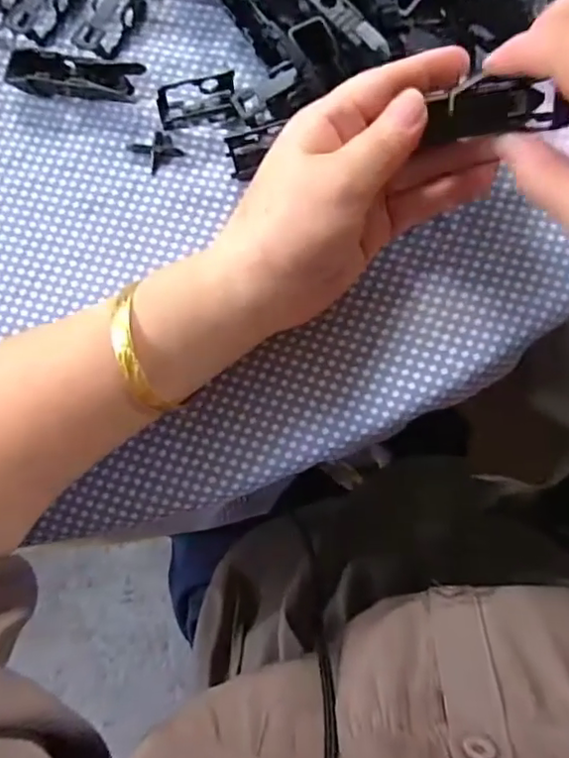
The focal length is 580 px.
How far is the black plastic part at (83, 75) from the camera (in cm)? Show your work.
Opposite edges: (5, 67), (134, 86)
True size ≈ 6.3 cm
Apparent size = √((134 − 5)² + (86 − 67)²) = 130 px
Depth = focal length × true size ÷ apparent size = 580 × 6.3 ÷ 130 = 28.1 cm
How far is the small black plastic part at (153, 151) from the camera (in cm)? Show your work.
Opposite edges: (135, 155), (171, 135)
True size ≈ 2.0 cm
Apparent size = √((171 − 135)² + (155 − 135)²) = 41 px
Depth = focal length × true size ÷ apparent size = 580 × 2.0 ÷ 41 = 28.3 cm
